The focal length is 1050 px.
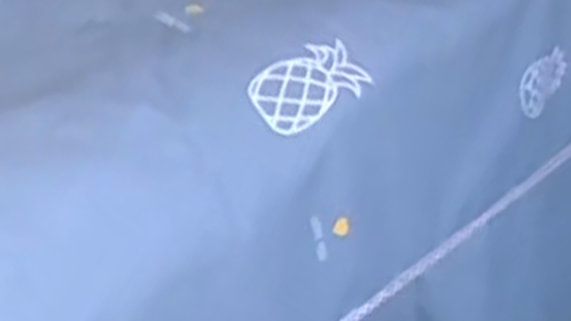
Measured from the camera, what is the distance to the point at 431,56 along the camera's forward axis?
2.283 feet

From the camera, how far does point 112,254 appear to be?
22.96 inches

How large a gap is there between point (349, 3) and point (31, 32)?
8.30 inches

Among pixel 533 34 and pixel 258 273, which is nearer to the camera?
pixel 258 273

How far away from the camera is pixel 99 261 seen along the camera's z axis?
1.907 ft

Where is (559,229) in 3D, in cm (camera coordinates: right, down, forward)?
(24.2, 6.1, 91.2)

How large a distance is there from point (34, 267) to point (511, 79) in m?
0.376

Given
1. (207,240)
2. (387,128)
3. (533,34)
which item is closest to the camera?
(207,240)

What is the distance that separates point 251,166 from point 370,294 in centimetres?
15.9

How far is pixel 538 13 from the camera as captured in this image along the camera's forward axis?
0.765 meters

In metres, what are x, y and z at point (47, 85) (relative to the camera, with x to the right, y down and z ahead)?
(-0.140, -0.045, 0.644)

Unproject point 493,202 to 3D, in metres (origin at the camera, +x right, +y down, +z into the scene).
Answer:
(0.160, 0.032, 0.797)

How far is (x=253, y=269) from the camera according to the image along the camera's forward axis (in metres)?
0.638

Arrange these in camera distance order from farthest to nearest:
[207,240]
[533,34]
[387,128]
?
[533,34] → [387,128] → [207,240]

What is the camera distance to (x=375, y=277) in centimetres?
72.9

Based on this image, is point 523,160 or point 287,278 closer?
point 287,278

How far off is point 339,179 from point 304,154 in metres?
0.037

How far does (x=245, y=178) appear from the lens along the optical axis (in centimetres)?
62.4

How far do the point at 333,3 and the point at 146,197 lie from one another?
18.3cm

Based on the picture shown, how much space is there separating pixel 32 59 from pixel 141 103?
0.311ft

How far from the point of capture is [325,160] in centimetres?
65.6

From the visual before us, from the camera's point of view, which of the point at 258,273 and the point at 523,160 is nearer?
the point at 258,273

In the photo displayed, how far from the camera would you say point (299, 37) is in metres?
0.667
